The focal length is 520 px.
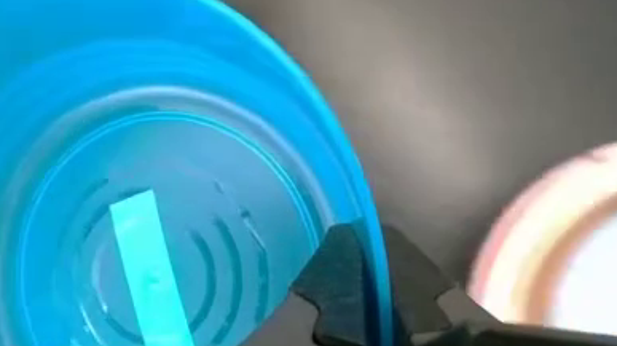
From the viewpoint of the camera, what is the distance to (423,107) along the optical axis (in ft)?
1.191

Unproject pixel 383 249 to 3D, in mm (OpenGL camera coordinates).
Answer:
(12, -13, -87)

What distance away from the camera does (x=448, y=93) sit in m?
0.362

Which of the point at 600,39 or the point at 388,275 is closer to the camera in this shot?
the point at 388,275

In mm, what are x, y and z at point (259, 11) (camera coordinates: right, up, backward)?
(-37, 120, -383)

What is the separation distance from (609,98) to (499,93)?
70 millimetres

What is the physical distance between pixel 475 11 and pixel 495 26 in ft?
0.054

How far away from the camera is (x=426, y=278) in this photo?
79mm

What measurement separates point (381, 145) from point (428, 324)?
30.4 cm

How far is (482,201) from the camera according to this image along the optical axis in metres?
0.354

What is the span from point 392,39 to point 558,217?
0.172 m

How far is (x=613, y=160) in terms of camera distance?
0.261 m

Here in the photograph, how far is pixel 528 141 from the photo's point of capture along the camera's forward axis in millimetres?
353

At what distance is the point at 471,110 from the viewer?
14.13 inches

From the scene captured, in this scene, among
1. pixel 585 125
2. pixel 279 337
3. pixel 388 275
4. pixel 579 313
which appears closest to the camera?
pixel 279 337

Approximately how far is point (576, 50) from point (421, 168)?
0.428 feet

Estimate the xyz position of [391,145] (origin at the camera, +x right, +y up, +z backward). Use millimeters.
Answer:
(58, 19, -364)

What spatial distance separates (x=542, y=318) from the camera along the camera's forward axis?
0.834ft

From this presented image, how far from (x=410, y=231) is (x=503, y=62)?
13.2 cm

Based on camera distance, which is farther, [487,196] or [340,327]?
[487,196]

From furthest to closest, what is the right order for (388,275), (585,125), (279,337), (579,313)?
(585,125)
(579,313)
(388,275)
(279,337)

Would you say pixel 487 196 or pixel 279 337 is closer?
pixel 279 337

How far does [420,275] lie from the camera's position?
3.18 inches
